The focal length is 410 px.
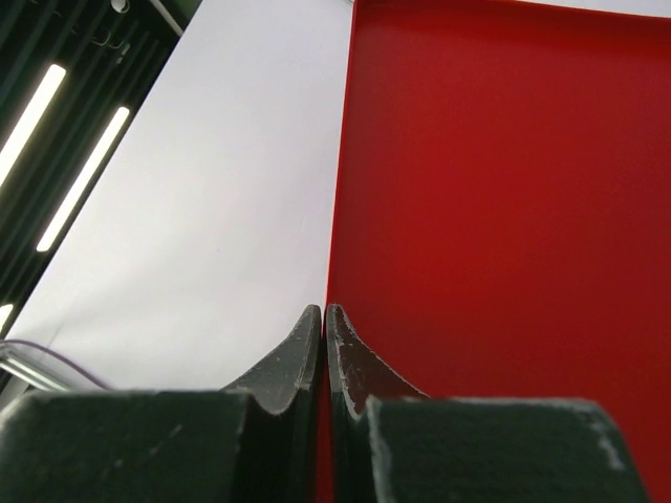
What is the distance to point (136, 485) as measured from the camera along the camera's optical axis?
2.9cm

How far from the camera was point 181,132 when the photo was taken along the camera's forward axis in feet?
2.729

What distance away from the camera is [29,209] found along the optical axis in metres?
2.417

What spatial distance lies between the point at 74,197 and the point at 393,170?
10.082ft

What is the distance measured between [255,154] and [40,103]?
1.999 metres

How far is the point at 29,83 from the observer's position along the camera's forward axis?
205.0 centimetres

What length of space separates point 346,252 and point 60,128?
283.9 centimetres

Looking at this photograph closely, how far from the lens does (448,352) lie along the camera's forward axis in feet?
0.480

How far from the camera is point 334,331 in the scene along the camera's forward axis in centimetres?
11.2

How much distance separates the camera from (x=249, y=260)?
2.855ft

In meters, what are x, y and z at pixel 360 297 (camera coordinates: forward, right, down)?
(0.148, 0.009, 0.015)

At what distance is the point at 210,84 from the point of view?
2.690ft

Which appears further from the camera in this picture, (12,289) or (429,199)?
(12,289)

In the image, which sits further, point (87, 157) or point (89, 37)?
point (87, 157)

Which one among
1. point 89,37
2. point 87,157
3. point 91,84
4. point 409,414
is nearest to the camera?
point 409,414

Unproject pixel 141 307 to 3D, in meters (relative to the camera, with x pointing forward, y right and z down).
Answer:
(0.882, -0.420, 0.114)

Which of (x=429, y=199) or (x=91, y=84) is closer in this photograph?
(x=429, y=199)

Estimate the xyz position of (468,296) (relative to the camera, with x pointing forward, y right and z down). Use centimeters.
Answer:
(15.1, 4.9, 1.5)

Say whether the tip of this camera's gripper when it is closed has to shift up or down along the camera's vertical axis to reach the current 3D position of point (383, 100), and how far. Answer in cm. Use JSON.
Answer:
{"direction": "up", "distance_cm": 8.4}

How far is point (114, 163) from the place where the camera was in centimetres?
83.8

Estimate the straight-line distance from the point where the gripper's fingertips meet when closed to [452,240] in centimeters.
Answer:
5.4

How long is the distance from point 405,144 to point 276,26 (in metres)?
0.774

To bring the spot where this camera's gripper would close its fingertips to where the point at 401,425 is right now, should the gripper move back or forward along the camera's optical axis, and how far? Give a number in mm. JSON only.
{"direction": "back", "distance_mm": 117}

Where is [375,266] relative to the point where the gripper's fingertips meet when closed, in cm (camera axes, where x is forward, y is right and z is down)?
(0.2, 1.8, -1.6)

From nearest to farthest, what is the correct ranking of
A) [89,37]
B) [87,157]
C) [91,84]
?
[89,37] < [91,84] < [87,157]

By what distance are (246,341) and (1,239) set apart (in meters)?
2.222

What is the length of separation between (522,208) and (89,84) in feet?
9.632
